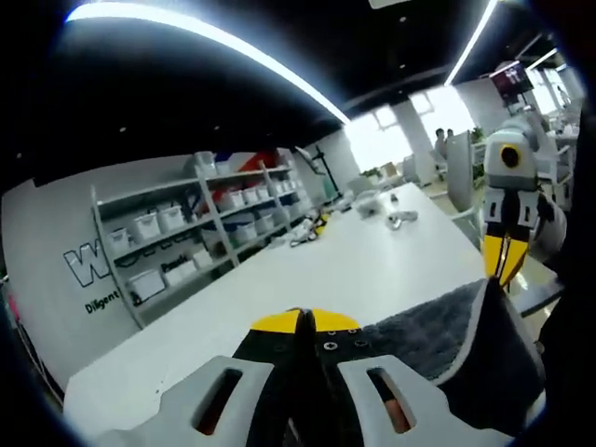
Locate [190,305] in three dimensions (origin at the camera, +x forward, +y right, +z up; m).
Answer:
(0.758, -0.517, -0.386)

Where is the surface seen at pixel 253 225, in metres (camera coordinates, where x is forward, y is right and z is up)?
(3.199, -0.786, -0.047)

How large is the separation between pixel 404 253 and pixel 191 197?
10.273 ft

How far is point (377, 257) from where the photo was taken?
520mm

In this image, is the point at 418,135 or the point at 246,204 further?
the point at 418,135

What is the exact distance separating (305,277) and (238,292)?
11.37 inches

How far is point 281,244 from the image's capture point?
1.33 m

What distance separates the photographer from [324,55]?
7.888ft

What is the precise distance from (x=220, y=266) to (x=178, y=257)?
689mm

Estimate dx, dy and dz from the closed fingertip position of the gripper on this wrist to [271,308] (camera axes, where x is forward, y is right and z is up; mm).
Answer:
(361, -77, -177)

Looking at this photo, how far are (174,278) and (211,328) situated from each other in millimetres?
1945

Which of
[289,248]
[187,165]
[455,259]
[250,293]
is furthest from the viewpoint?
[187,165]

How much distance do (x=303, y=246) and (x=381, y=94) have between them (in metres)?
5.00

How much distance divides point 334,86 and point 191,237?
4100 millimetres

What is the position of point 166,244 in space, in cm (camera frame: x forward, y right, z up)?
(225.0, -186.0, -29.6)

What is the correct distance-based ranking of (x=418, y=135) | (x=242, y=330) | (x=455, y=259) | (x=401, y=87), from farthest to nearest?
(x=418, y=135), (x=401, y=87), (x=242, y=330), (x=455, y=259)

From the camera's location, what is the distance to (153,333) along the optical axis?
529mm

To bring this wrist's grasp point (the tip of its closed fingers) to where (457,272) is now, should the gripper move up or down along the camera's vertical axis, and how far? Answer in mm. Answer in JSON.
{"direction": "down", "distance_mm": 41}

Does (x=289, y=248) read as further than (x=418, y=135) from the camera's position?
No

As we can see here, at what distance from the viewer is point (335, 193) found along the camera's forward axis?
2085mm

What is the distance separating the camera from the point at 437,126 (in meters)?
4.17

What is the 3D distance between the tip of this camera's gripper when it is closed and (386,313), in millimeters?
241

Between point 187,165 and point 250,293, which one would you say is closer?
point 250,293

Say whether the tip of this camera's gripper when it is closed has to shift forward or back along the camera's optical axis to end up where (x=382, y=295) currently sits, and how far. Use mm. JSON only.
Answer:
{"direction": "forward", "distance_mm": 219}

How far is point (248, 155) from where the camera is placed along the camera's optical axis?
4454mm

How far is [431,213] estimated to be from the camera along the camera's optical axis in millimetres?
627

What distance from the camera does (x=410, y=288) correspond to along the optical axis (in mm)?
319
